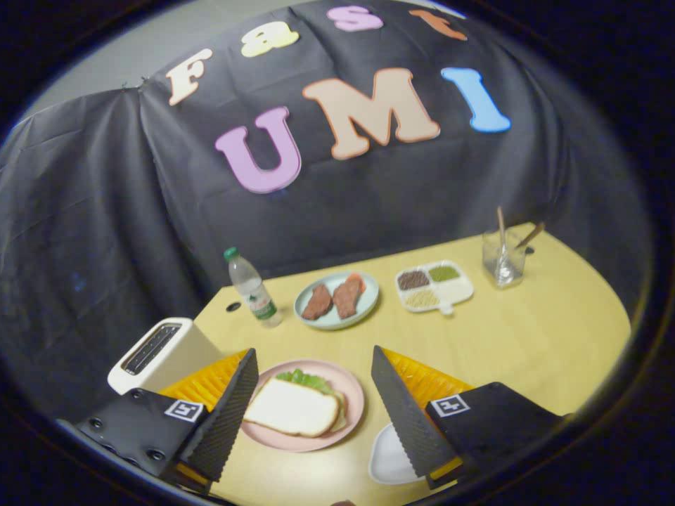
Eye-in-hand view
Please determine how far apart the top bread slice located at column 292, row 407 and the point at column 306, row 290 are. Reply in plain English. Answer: The distance from the top bread slice located at column 292, row 407 to the point at column 306, row 290 is 369 millimetres.
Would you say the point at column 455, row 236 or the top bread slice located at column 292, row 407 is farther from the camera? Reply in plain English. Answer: Given the point at column 455, row 236 and the top bread slice located at column 292, row 407, the farther one from the lens is the point at column 455, row 236.
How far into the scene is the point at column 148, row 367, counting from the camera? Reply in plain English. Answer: The estimated depth of the point at column 148, row 367 from the camera is 208 millimetres.
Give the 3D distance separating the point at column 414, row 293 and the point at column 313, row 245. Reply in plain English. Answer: A string stretched from the point at column 414, row 293 to the point at column 313, row 245 would measure 398 millimetres.
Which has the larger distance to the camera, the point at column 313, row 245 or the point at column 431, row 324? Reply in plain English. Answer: Measured from the camera, the farther of the point at column 313, row 245 and the point at column 431, row 324 is the point at column 313, row 245.
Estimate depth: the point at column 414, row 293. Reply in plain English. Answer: The point at column 414, row 293 has a depth from the camera of 475 millimetres.
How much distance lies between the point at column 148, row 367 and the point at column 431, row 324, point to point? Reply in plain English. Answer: Measured point to point, the point at column 148, row 367 and the point at column 431, row 324 are 492 millimetres apart.
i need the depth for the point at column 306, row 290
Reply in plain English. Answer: Looking through the camera, the point at column 306, row 290 is about 594 millimetres away.
